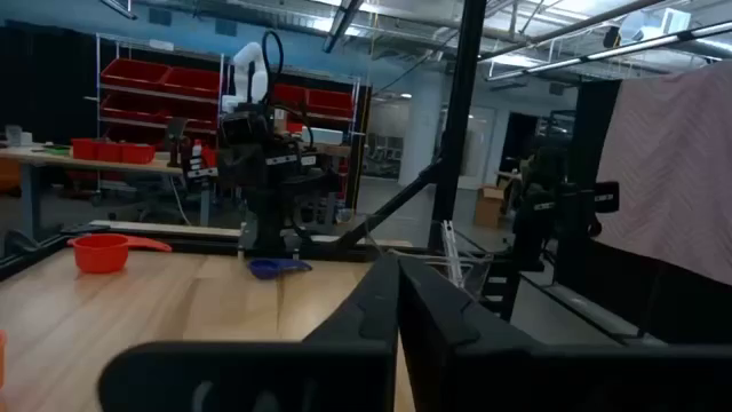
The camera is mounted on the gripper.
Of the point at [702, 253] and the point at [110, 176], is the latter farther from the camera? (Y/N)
Y
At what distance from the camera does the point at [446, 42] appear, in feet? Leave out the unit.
15.5
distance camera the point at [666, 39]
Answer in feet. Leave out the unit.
12.0
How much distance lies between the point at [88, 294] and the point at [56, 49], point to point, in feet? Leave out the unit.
13.7
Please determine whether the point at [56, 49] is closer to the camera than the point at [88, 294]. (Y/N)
N
